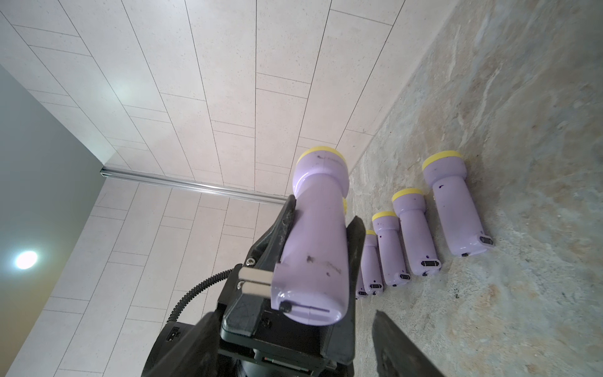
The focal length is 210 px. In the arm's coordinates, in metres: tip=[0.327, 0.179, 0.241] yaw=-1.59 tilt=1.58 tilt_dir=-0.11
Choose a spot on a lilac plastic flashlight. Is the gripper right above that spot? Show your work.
Lilac plastic flashlight: at (444, 170)
Spot straight below the gripper: right of the picture
Offset right in the picture ≈ 0.047 m (as if seen from straight overhead; perspective puts the point's pixel left of the landing spot)
Offset up in the picture ≈ 0.200 m
Picture right, in the arm's axes = (cos(yaw), sin(yaw)) = (cos(-1.59), sin(-1.59)) = (-0.019, -1.000)
Picture up, in the arm's axes = (-sin(yaw), cos(yaw)) = (1.000, -0.019)
Move = offset right × picture right + offset up × picture up = 0.047 × (-0.019, -1.000) + 0.200 × (1.000, -0.019) = (0.199, -0.051) m
Target = tip + move = (0.327, 0.179) + (0.199, -0.051) = (0.526, 0.128) m
Length of the move = √(0.199² + (-0.051)²) = 0.205 m
Lined up (within 0.02 m)? 0.205 ≥ 0.02, so no
